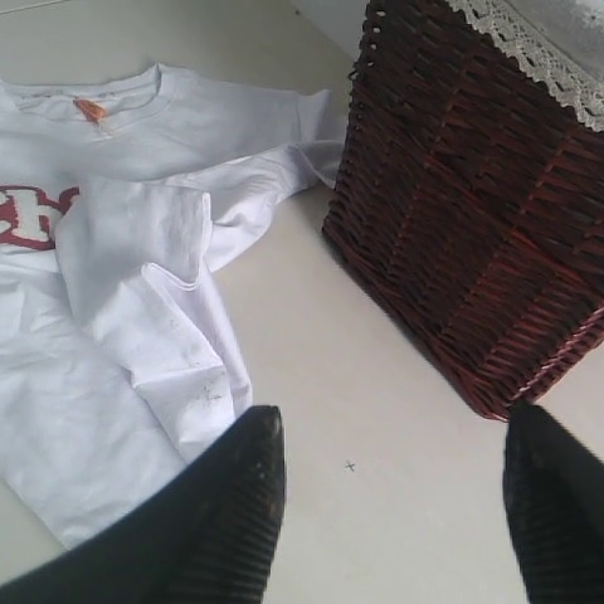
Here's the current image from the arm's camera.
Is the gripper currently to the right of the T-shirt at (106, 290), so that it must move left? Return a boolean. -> True
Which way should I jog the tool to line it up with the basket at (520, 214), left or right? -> Right, that's it.
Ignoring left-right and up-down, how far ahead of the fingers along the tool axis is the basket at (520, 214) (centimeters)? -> 31.5 centimeters or so.
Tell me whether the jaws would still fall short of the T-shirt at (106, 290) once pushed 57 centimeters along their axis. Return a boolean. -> False
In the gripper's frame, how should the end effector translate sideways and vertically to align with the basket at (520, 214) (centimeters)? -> The sideways and vertical offset from the gripper's axis to the basket at (520, 214) is 9.2 centimeters right and 3.5 centimeters down.
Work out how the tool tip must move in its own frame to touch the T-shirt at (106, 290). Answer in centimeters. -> Move the gripper 22.3 centimeters left, 10.9 centimeters down and 36.3 centimeters forward.
